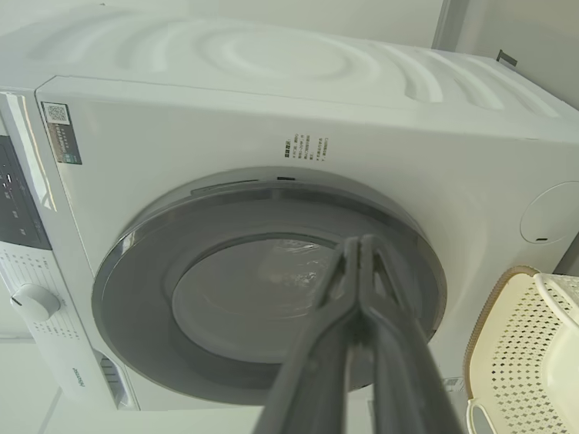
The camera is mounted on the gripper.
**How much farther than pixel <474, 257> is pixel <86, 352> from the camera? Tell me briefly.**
About 10.6 centimetres further away.

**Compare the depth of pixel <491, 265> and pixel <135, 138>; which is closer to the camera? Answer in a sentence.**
Pixel <135, 138> is in front.

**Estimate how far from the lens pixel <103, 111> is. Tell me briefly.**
Around 34.6 centimetres.

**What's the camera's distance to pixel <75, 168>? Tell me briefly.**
Somewhere near 38.0 centimetres.

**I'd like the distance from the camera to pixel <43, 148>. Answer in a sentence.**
Its depth is about 37.1 centimetres.

